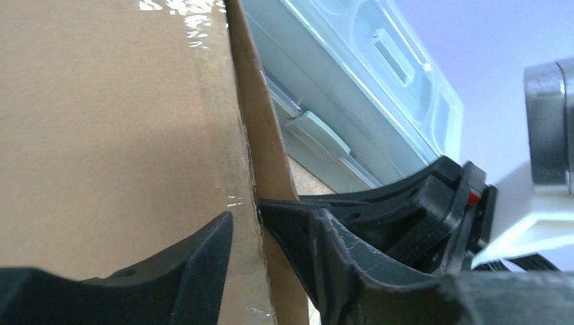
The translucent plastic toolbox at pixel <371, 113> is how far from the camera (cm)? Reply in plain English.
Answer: Roughly 35.6 centimeters from the viewpoint.
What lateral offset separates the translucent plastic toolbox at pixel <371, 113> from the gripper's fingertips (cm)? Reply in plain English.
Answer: Looks like 10.7 centimeters to the right.
